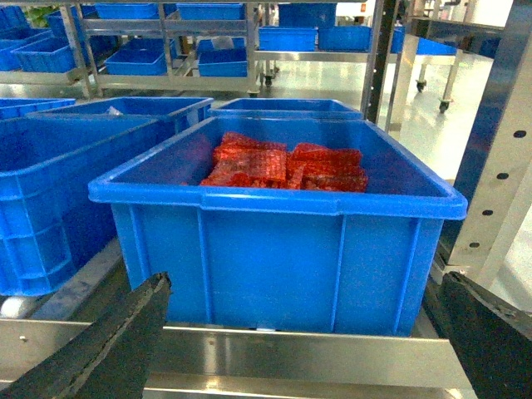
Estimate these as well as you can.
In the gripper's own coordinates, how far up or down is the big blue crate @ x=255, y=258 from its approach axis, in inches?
You'd move 5.5 in down.
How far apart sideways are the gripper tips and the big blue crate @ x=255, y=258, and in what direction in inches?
That's 1.1 in to the left.
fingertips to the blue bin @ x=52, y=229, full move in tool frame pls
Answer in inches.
Go 11.3 in to the left, 6.4 in down and 10.4 in forward.
